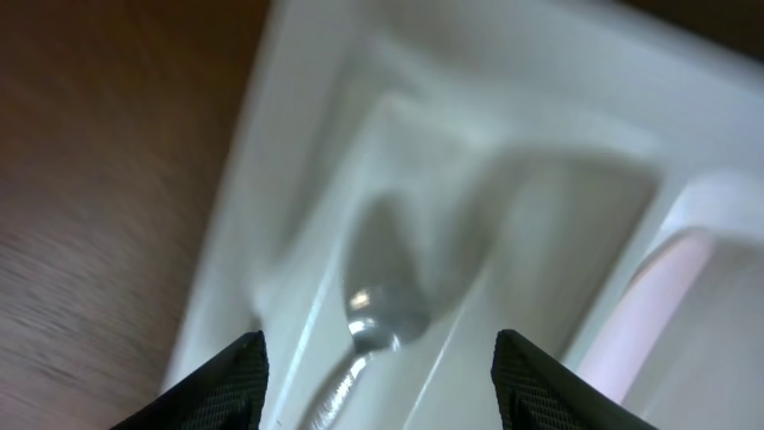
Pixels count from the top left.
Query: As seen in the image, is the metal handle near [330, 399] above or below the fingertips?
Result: below
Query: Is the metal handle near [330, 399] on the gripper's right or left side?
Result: left
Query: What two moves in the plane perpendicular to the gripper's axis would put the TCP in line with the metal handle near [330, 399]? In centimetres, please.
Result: 2 cm left, 7 cm down
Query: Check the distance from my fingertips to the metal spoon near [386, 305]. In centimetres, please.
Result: 5 cm
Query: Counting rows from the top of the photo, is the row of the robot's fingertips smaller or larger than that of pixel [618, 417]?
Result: smaller
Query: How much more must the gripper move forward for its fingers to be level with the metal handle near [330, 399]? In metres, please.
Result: 0.04 m
